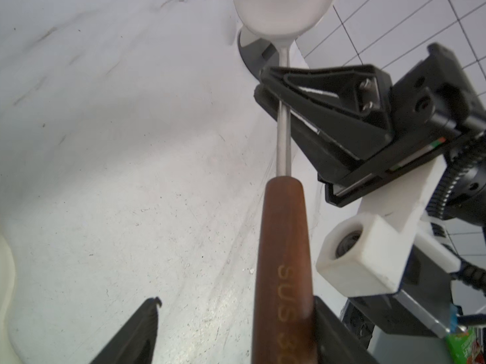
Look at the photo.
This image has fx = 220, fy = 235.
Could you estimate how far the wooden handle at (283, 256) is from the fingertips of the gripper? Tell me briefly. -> Approximately 1.3 in.
